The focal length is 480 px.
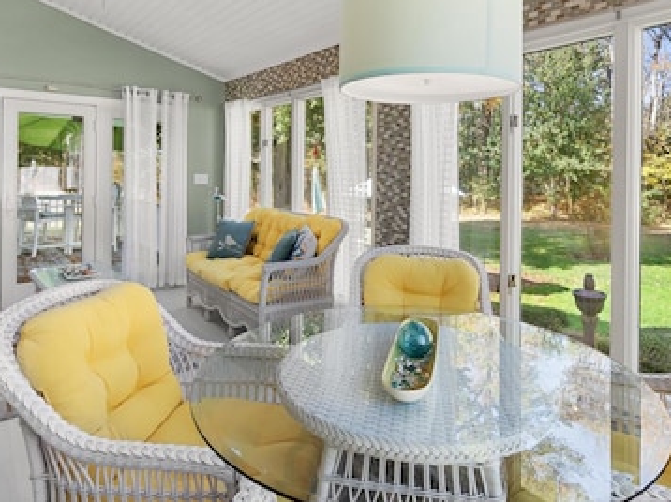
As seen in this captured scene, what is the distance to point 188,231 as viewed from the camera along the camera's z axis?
19.3 feet

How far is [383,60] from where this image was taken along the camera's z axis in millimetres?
1086

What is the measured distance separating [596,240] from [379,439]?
6.43 feet

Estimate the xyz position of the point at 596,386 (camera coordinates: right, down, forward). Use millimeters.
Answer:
(793, 393, 1491)

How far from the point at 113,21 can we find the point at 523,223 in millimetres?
4511

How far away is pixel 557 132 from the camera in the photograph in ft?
8.57

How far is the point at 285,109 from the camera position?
5016 millimetres

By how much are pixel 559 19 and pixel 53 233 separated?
5057 mm

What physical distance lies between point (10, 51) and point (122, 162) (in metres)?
1.45

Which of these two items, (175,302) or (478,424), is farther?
(175,302)

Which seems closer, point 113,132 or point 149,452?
point 149,452

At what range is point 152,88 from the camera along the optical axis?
525 centimetres

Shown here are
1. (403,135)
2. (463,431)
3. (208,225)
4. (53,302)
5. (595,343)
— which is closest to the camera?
(463,431)

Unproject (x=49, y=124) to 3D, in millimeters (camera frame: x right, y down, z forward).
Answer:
(-2922, -1340, 4880)

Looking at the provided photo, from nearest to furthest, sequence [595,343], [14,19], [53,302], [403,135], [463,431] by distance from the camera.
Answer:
[463,431] → [53,302] → [595,343] → [403,135] → [14,19]

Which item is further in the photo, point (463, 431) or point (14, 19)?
point (14, 19)

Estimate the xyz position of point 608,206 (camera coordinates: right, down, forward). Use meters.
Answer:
(1.42, -0.25, 2.42)

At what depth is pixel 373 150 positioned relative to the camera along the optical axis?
383 cm

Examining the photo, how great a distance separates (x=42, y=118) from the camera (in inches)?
190

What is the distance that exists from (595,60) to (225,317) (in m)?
3.15

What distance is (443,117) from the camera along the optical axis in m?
3.07

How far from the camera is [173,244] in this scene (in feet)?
18.3

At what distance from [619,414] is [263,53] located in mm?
4412
